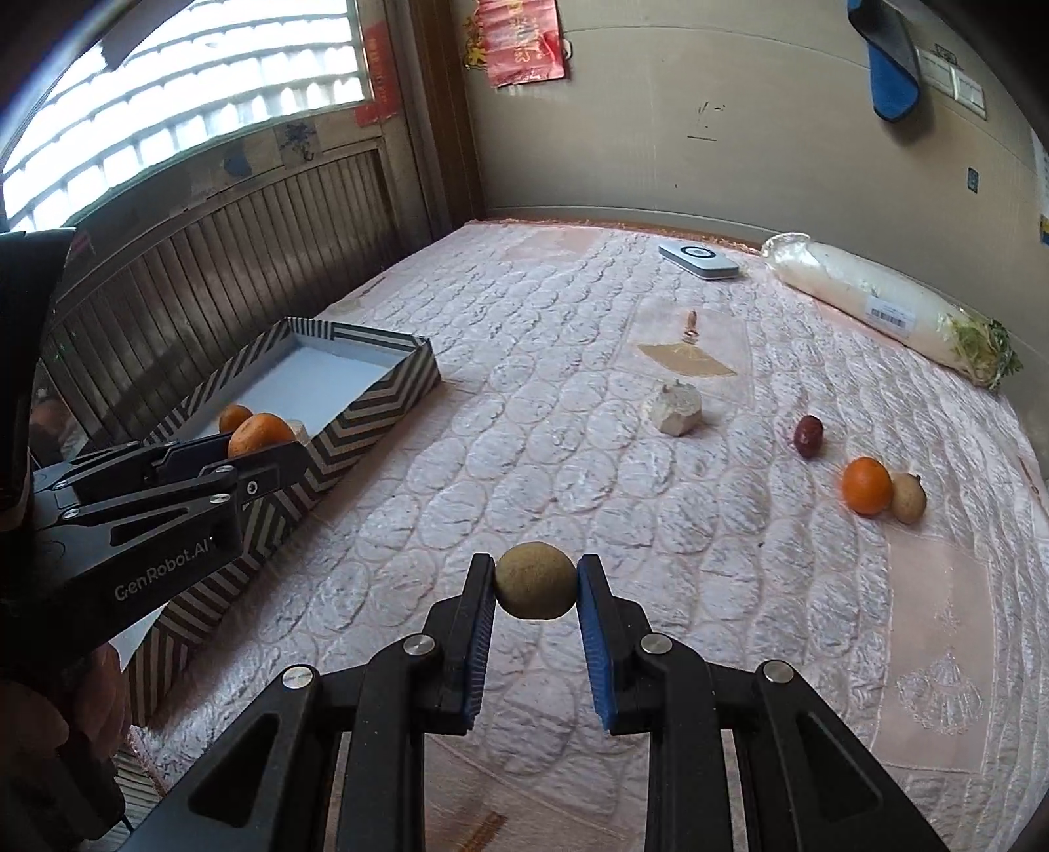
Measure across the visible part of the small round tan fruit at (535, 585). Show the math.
Actual size ≈ 2.2 cm
Opposite edges: (535, 542), (535, 619)
Size in the image = 619 - 542 = 77 px
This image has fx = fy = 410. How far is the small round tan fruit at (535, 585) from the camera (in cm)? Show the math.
Depth = focal length · actual size / size in the image = 410 · 2.2 / 77 = 11.7 cm
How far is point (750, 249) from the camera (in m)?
0.45
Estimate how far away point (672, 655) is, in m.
0.07
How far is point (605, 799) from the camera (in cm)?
10.8
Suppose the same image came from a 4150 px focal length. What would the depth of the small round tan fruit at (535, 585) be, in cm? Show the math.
Depth = focal length · actual size / size in the image = 4150 · 2.2 / 77 = 118.6 cm
